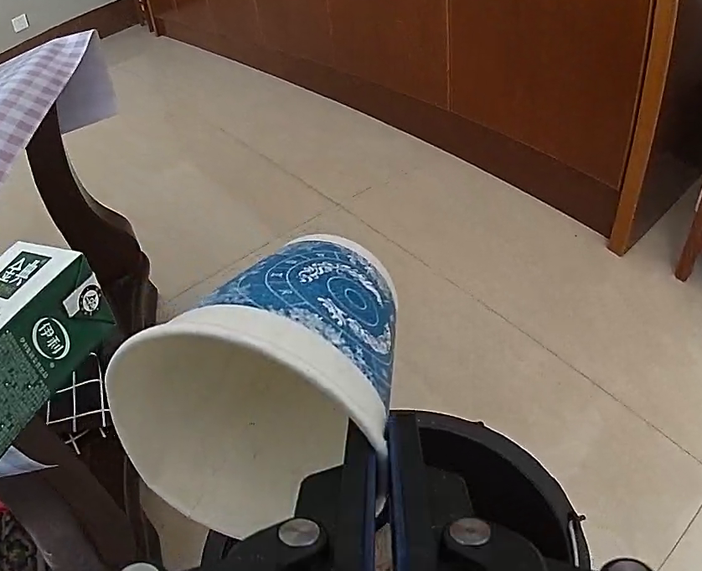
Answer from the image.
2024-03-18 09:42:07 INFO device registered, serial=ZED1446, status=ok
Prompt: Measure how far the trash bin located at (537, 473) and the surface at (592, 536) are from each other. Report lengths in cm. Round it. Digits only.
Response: 27

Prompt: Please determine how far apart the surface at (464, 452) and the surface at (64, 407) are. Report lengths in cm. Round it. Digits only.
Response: 47

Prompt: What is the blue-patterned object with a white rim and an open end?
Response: A paper cup

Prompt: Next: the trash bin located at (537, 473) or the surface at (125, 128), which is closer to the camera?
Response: trash bin located at (537, 473)

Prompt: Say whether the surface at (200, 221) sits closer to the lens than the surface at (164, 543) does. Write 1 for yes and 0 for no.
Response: 0

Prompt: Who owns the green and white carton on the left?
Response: Can't tell from the photo

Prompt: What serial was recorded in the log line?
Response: ZED1446

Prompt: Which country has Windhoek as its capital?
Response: Namibia

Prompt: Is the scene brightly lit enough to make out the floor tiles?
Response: Yes, the lighting is bright enough to see the pale floor tiles and the lines between them.

